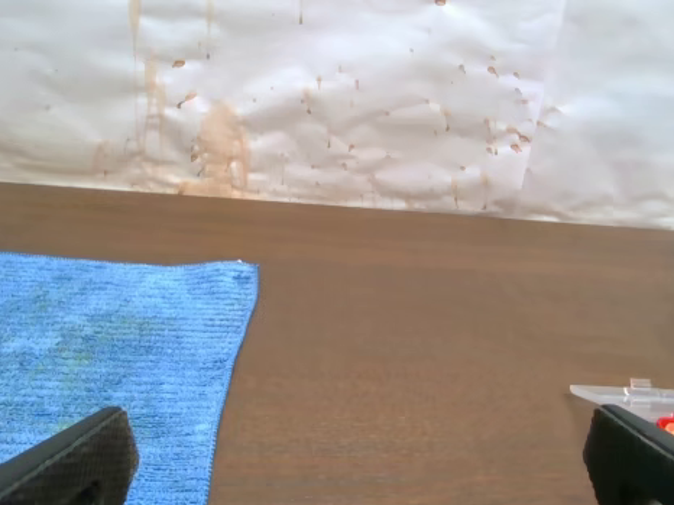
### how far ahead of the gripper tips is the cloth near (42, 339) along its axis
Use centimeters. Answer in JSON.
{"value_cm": 19.9}

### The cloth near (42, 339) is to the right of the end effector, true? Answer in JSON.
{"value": false}

